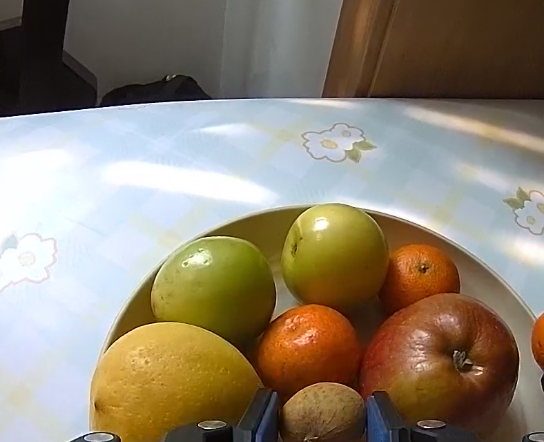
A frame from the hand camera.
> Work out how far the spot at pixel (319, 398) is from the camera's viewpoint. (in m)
Looks like 0.148 m.
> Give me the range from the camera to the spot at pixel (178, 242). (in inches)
10.1 in from the camera.
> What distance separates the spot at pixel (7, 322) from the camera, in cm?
It's 21.7 cm away.
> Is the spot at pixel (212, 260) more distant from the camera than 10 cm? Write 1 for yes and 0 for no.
1
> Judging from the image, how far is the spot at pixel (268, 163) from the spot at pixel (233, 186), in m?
The distance is about 0.029 m.
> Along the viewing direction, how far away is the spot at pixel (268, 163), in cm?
Somewhere near 30.4 cm.
